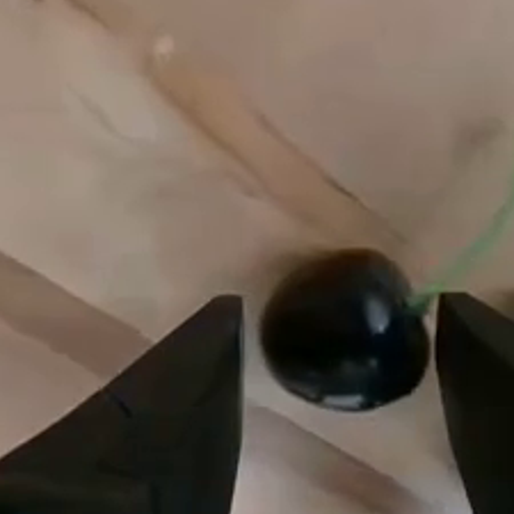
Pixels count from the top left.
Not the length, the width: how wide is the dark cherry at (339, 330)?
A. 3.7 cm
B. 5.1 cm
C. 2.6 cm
C.

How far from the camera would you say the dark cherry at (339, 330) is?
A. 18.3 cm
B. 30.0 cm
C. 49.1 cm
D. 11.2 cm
D.

